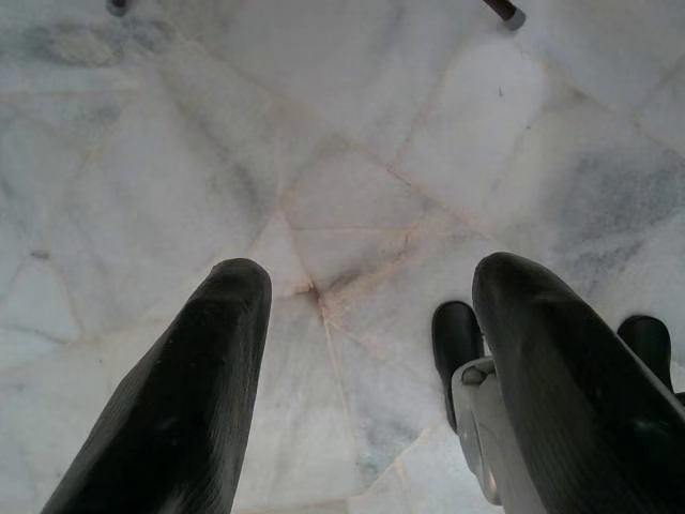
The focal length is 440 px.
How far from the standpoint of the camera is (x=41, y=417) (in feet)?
2.318

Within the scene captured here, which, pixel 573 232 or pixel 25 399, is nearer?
pixel 573 232

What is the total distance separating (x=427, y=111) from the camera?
676 mm

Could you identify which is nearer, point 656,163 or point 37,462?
point 656,163

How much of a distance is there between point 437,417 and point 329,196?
0.365 metres

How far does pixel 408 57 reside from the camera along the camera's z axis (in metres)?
0.681

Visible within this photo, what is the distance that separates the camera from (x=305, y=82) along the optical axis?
69.8cm

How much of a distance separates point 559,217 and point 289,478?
1.832ft

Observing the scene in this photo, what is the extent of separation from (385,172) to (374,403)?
0.346m

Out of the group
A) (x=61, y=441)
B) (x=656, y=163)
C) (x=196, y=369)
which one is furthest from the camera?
(x=61, y=441)

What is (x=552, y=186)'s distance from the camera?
634 mm

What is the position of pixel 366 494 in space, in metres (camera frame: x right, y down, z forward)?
(0.033, 0.356, 0.646)

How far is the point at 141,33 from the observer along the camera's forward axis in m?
0.719

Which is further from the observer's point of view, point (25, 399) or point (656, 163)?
point (25, 399)

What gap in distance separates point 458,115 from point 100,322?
65.7 centimetres

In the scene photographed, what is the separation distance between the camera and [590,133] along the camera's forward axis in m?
0.645

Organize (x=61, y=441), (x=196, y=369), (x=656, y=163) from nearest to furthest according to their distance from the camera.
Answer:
(x=196, y=369) → (x=656, y=163) → (x=61, y=441)

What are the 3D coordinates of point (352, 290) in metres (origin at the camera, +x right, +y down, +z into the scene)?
(0.012, 0.053, 0.658)

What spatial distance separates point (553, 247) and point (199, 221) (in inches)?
21.14

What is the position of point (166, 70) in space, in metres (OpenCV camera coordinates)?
(-0.288, -0.300, 0.702)

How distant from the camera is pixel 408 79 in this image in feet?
2.228

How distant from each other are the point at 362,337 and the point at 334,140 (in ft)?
0.996

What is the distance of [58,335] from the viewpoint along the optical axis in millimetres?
706
